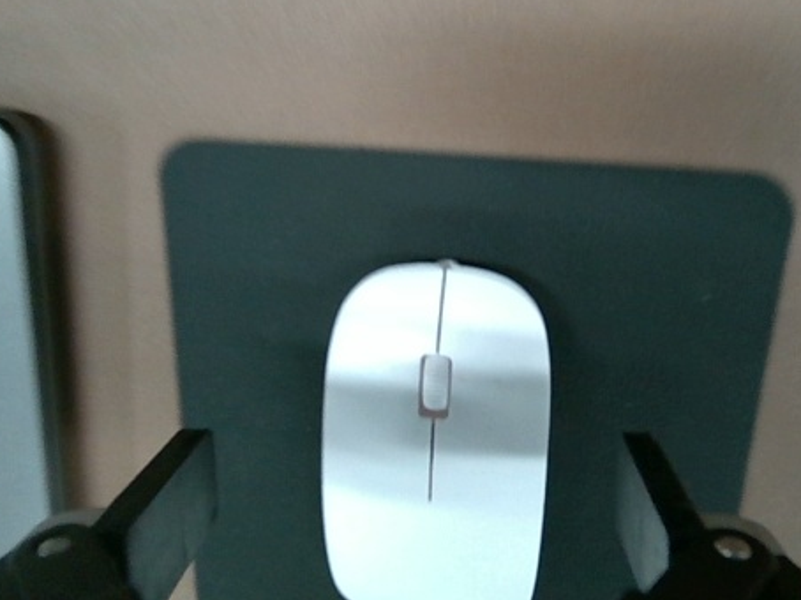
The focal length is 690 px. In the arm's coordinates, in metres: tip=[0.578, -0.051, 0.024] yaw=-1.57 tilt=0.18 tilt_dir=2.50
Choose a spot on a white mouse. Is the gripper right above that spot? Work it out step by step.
White mouse: at (438, 443)
Going straight down, the gripper lands at: (421, 450)
Offset right in the image ≈ 0.004 m
Offset up in the image ≈ 0.002 m
Image right, in the arm's axes = (cos(yaw), sin(yaw)) = (cos(-1.57), sin(-1.57)) = (0.001, -1.000)
Image up, in the arm's axes = (-sin(yaw), cos(yaw)) = (1.000, 0.001)
Move = offset right × image right + offset up × image up = 0.004 × (0.001, -1.000) + 0.002 × (1.000, 0.001) = (0.002, -0.004) m
Target = tip + move = (0.578, -0.051) + (0.002, -0.004) = (0.580, -0.055) m
Length of the move = √(0.002² + (-0.004)²) = 0.004 m
Lined up (within 0.02 m)? 0.004 < 0.02, so yes
